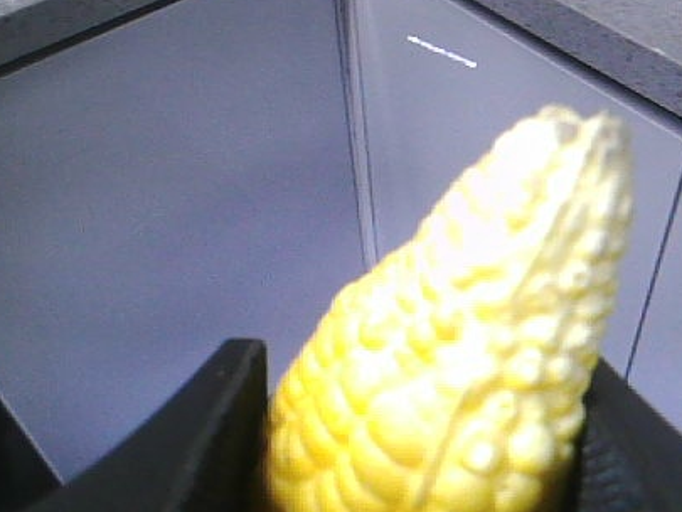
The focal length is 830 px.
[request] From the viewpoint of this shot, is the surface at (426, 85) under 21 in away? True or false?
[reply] False
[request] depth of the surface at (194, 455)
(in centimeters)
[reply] 8.7
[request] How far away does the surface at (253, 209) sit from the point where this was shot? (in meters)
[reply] 0.970
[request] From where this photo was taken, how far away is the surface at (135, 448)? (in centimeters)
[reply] 9.0
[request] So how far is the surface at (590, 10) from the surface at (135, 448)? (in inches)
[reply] 22.0
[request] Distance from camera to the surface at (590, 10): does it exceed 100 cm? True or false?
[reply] False
